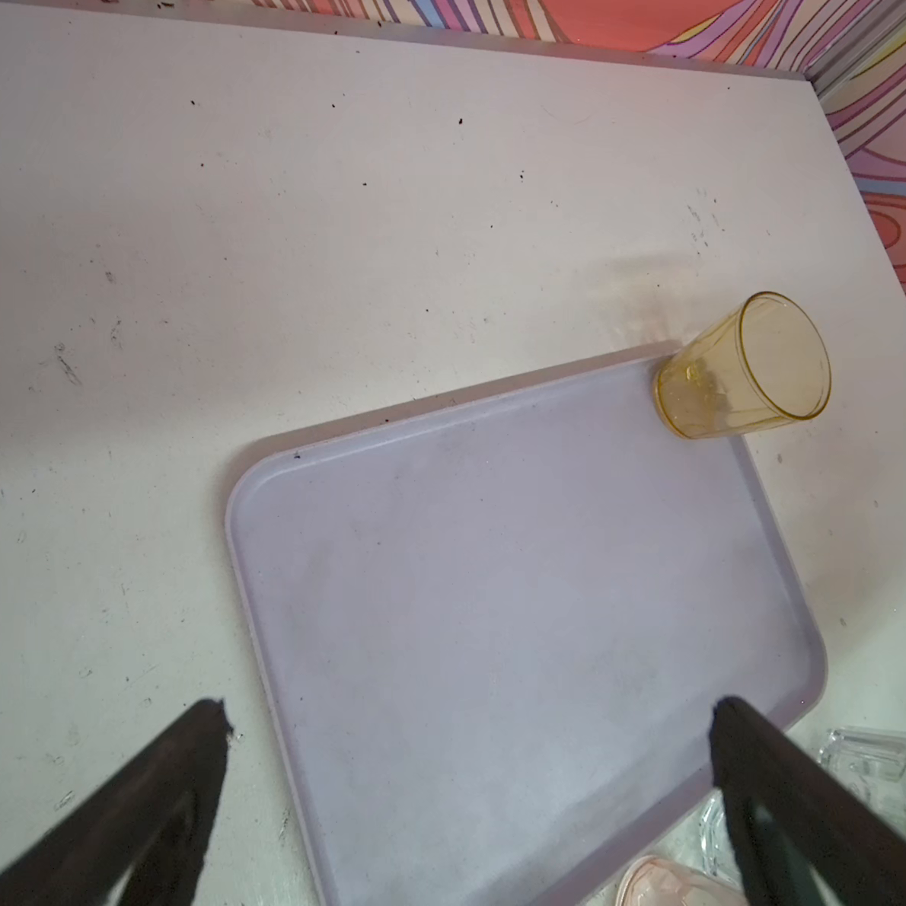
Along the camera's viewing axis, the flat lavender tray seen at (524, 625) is 31.5 centimeters out.
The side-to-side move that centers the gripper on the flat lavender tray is 3.8 centimeters right.
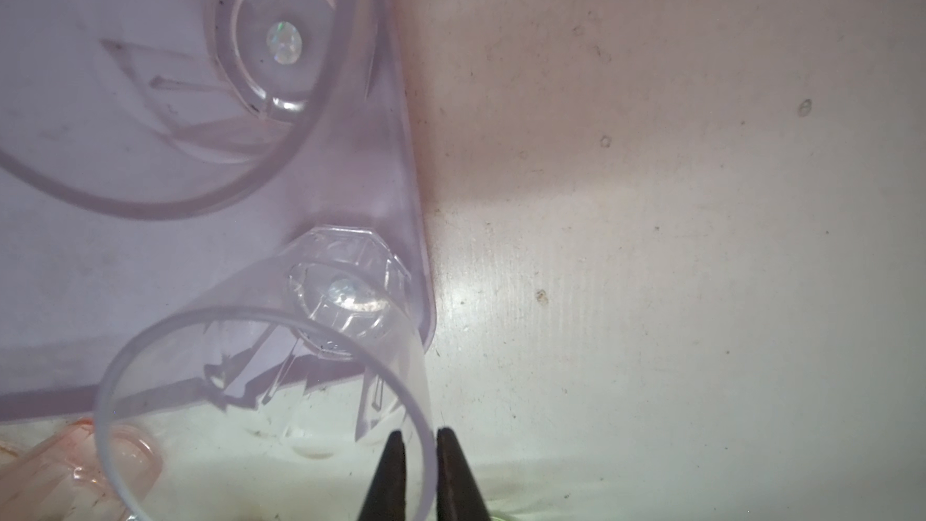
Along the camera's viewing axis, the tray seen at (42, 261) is 17.1 centimeters out.
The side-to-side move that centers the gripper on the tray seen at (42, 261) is 17.9 centimeters left.
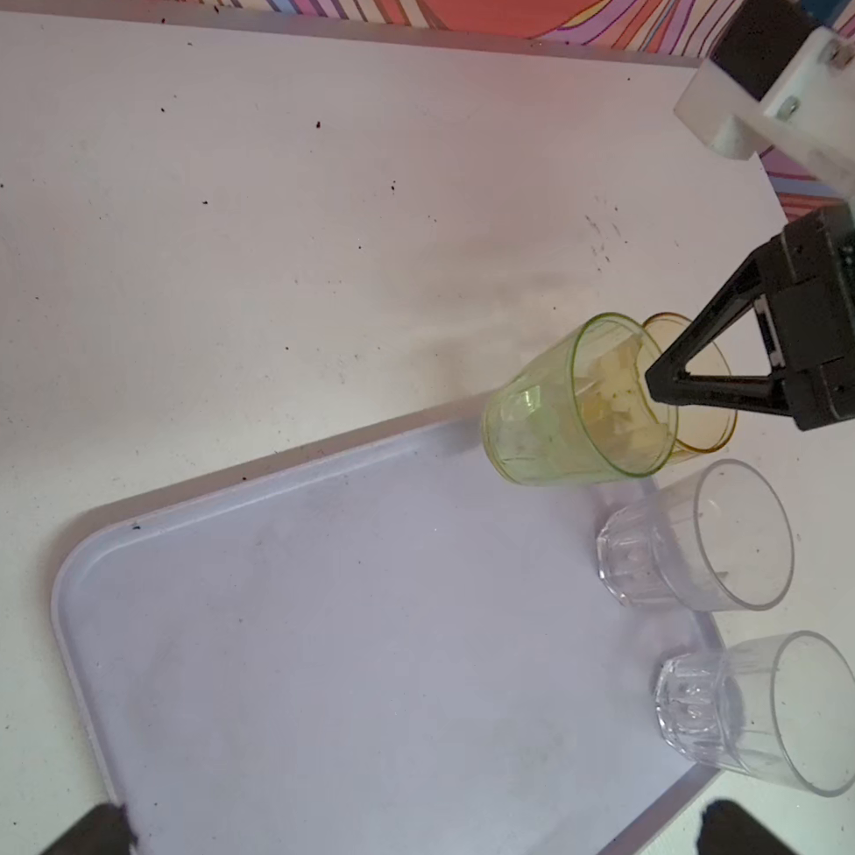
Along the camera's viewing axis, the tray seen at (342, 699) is 30.7 centimeters out.
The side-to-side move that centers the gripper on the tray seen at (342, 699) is 3.4 centimeters left.
